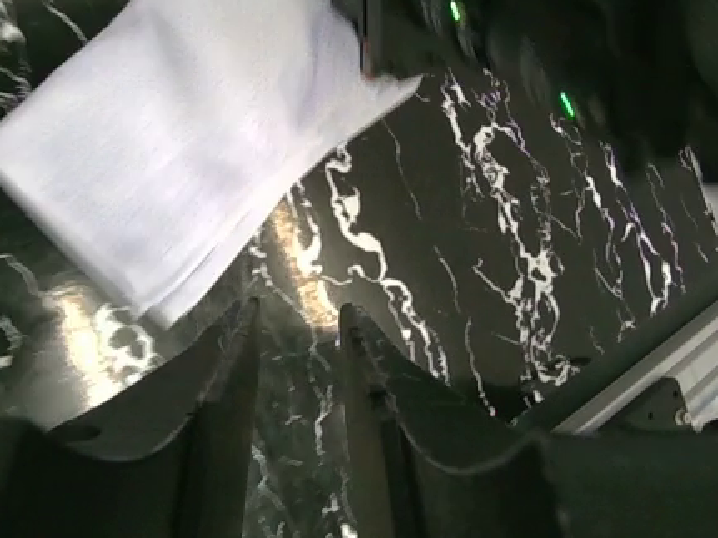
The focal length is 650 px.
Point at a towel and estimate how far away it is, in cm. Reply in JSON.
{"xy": [159, 147], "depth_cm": 35.0}
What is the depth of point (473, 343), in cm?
48.3
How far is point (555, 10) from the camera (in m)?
0.186
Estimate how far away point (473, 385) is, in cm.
47.9
